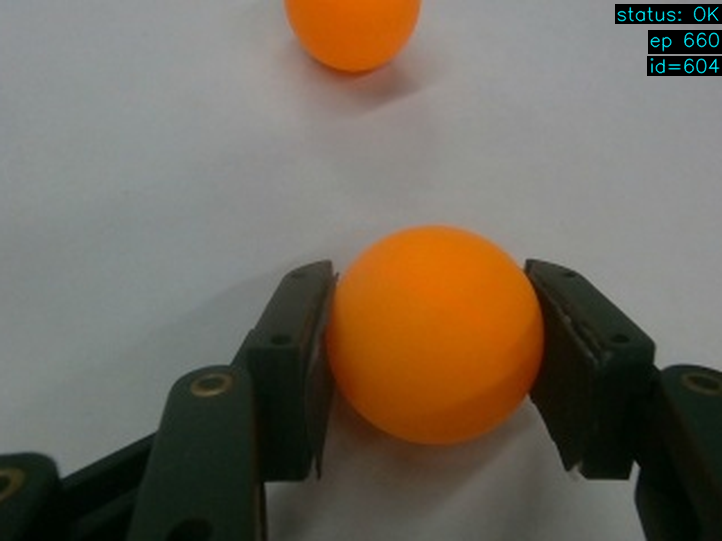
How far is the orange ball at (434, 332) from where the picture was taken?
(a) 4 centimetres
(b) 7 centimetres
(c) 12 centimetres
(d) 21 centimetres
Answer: b
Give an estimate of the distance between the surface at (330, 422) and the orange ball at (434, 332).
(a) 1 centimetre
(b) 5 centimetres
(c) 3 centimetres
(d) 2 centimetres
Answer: b
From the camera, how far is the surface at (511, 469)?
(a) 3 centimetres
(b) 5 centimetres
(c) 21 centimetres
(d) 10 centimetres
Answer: d
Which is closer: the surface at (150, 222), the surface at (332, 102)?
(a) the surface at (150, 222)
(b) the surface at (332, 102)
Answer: a
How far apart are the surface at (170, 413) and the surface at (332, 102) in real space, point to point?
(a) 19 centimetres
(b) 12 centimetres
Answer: b
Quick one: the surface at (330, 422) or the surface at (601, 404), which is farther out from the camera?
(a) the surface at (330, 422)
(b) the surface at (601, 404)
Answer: a
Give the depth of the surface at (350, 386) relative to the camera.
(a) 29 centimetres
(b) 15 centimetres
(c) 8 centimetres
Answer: c
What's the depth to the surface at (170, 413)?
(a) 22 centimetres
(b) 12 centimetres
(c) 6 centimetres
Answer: c
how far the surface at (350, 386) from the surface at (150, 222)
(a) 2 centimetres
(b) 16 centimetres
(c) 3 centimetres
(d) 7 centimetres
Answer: d
